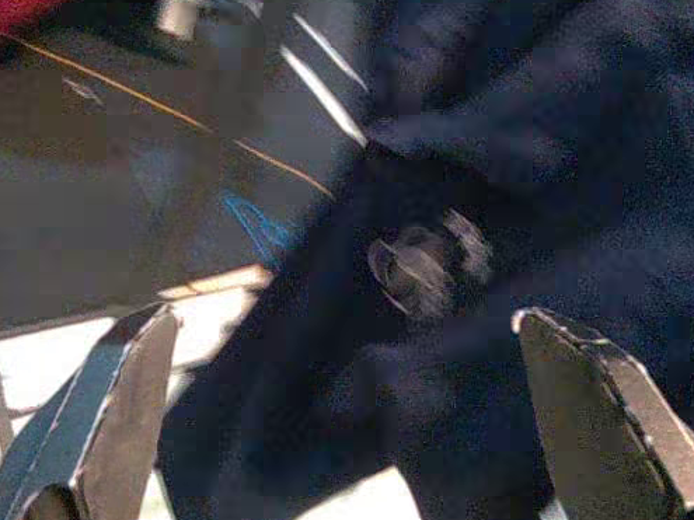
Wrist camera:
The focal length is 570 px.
the spot at pixel <565, 321> farther than the spot at pixel <25, 456> by - 3.4 cm
the spot at pixel <578, 325> farther than the spot at pixel <25, 516> by - 3.9 cm
the spot at pixel <586, 505> depth value - 8.8 cm
measured depth of the spot at pixel <126, 463> - 7.9 cm
the spot at pixel <610, 447> z distance from camera - 8.2 cm
range the spot at pixel <126, 463> to the spot at pixel <25, 516> - 1.8 cm
3D distance between the spot at pixel <25, 456> and the spot at pixel <578, 325> - 8.7 cm
Distance (the spot at pixel <565, 321>, the spot at pixel <610, 447>) - 2.6 cm
